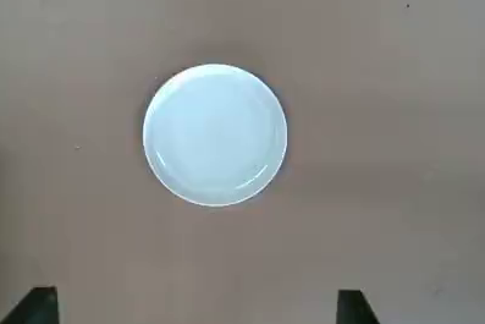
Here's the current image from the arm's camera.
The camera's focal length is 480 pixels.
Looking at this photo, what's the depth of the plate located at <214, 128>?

61.8 cm

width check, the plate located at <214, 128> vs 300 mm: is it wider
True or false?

false

